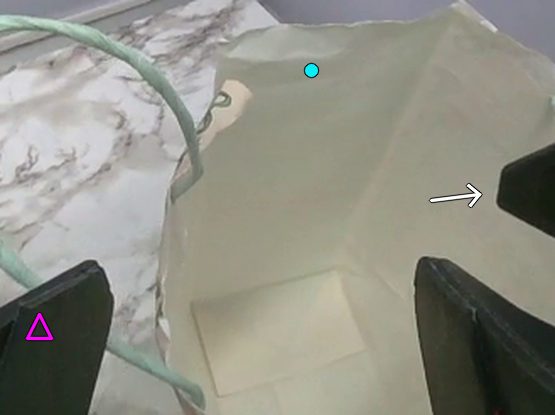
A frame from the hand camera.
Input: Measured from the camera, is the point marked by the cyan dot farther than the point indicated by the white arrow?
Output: Nope.
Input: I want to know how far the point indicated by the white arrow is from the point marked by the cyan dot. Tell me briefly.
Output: Roughly 11.2 cm.
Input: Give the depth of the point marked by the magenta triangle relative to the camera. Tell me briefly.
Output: I'd say 10.8 cm.
